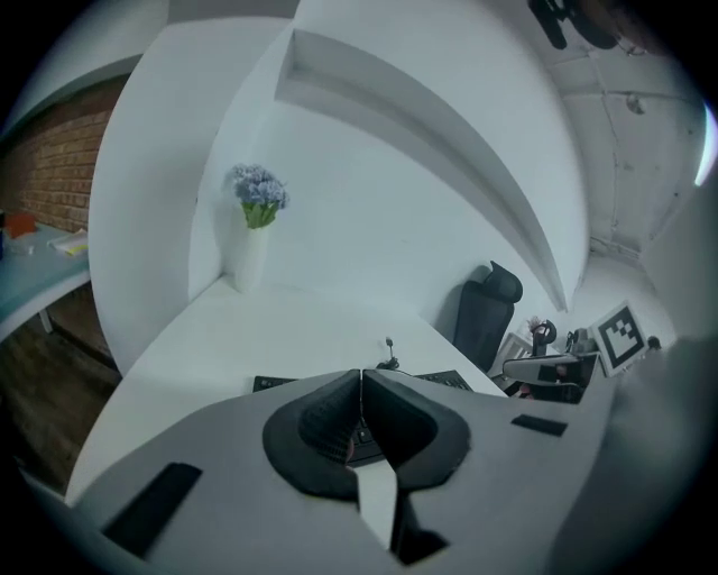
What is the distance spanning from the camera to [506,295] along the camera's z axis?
805 millimetres

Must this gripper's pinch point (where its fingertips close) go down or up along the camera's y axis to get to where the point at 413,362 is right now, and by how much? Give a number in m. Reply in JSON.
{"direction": "down", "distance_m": 0.142}

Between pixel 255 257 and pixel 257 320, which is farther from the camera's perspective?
pixel 255 257

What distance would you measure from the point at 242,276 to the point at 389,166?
0.562m

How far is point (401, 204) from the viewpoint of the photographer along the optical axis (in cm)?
55.9

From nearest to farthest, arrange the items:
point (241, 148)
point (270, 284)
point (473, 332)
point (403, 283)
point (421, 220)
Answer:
point (241, 148), point (270, 284), point (421, 220), point (403, 283), point (473, 332)

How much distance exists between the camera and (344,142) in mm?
423

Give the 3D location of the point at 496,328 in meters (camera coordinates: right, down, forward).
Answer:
(0.812, 0.257, 0.839)

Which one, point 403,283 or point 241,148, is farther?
point 403,283

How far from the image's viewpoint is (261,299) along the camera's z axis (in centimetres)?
41.6

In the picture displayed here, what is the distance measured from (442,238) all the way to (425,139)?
15.75 inches

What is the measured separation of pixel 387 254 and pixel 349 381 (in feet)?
1.841

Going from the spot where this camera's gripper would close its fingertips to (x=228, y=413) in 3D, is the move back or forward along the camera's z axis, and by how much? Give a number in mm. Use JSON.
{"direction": "back", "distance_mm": 61}

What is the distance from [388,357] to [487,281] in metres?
0.711

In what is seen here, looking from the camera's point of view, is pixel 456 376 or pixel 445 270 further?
pixel 445 270

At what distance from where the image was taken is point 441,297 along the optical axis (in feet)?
2.638

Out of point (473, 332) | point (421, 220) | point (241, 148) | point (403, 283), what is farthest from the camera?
point (473, 332)

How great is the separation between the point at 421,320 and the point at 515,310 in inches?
48.41

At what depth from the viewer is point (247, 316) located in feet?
1.079

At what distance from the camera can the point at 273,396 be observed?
0.221 feet

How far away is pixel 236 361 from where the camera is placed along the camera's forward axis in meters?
0.218

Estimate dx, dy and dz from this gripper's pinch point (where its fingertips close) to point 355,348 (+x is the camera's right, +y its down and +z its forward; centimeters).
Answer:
(-2.1, 9.1, 26.3)

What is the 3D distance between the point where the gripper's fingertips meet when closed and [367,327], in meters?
0.387

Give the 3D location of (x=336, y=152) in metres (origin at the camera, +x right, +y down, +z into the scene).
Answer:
(-0.074, -0.401, 0.429)

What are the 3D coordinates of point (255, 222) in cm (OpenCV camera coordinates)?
(-24.5, -14.6, 34.3)

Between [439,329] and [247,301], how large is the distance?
927 millimetres

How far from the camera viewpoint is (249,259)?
0.383m
